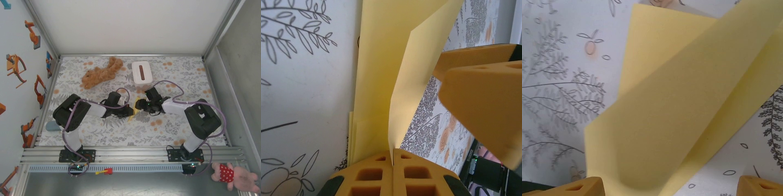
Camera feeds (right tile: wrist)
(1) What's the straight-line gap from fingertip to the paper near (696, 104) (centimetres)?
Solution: 4 cm
